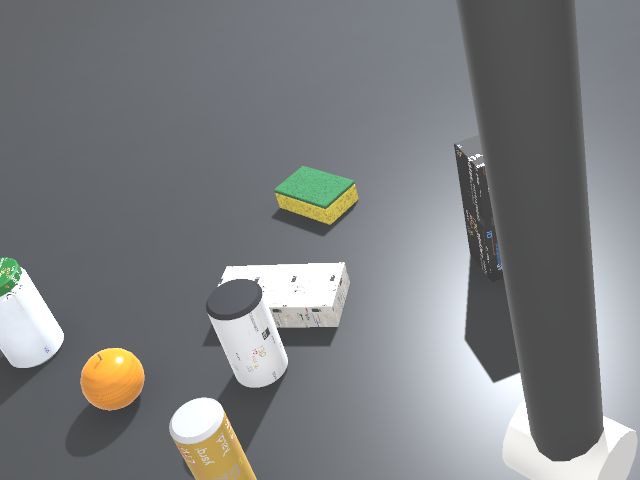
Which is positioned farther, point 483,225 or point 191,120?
point 191,120

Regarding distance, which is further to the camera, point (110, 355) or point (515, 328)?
point (110, 355)

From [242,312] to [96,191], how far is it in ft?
2.093

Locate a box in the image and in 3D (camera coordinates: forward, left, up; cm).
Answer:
(299, 291), at (97.4, 2.6, -6.5)

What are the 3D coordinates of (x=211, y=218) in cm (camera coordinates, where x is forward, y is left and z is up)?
(121.8, 17.1, 3.4)

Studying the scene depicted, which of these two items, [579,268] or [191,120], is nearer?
[579,268]

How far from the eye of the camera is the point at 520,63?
358mm

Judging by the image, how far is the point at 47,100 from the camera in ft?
5.738

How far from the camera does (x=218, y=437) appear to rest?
71.0 cm

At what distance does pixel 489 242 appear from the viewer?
92.1 cm

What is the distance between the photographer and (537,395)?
20.91 inches

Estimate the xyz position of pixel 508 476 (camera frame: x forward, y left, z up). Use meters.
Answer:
(0.747, -0.182, -0.229)

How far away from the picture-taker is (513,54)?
356 mm

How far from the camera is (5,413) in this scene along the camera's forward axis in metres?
0.979

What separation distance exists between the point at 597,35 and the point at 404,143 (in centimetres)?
44.0

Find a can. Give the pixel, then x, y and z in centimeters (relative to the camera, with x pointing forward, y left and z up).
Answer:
(247, 332), at (85.3, 8.0, -10.2)

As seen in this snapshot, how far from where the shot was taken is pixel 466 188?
92.2 centimetres

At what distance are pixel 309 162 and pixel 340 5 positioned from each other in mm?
657

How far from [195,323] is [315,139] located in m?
0.447
